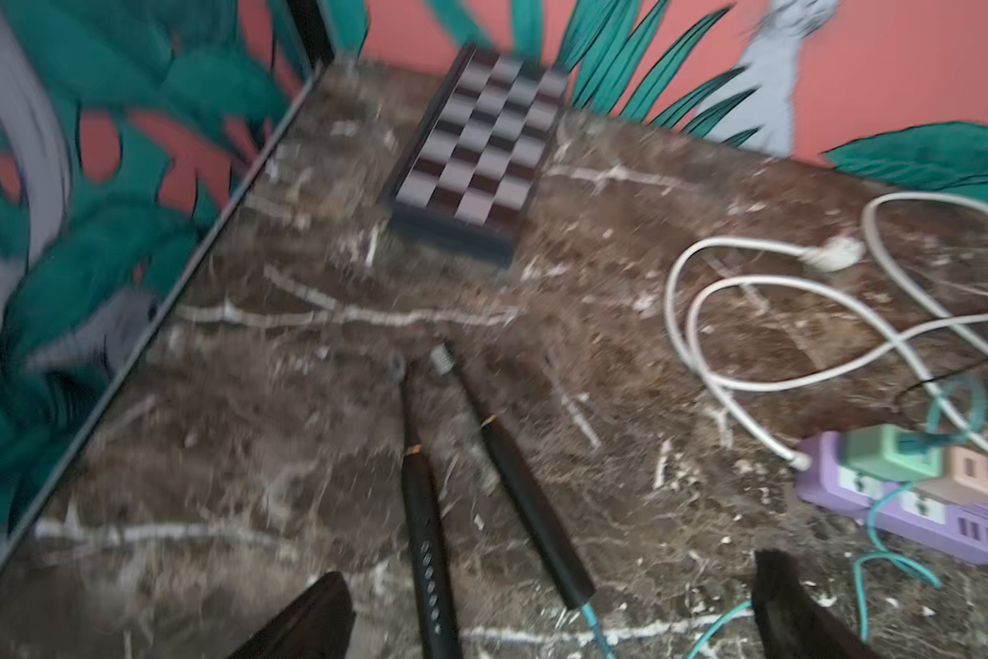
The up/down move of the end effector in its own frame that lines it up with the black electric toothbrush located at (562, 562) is 6.1 inches down.
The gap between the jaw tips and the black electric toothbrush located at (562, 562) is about 8.0 inches.
